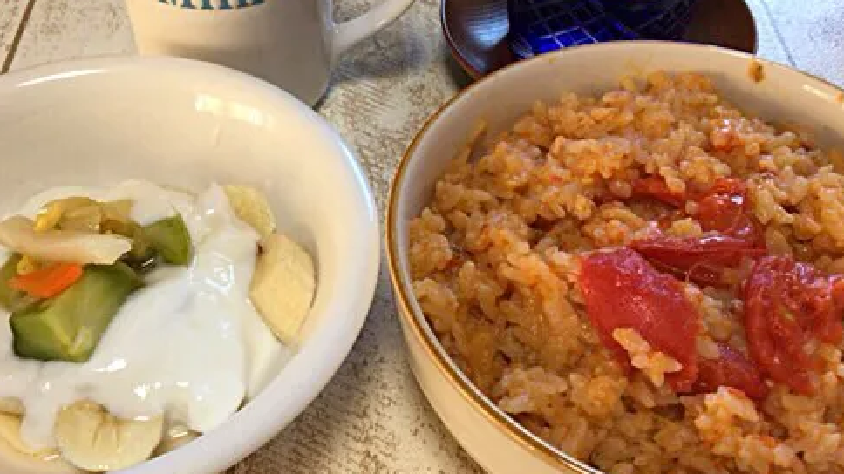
[INFO] 3D dist the white yogurt near (142,345) to the red tomato piece near (640,309): 13.8 centimetres
[INFO] 3D dist the round wooden saucer near (490,16) to the surface at (551,18): 4.1 centimetres
[INFO] 3D dist the surface at (91,253) to the sliced cucumber pickle near (74,316): 2.0 centimetres
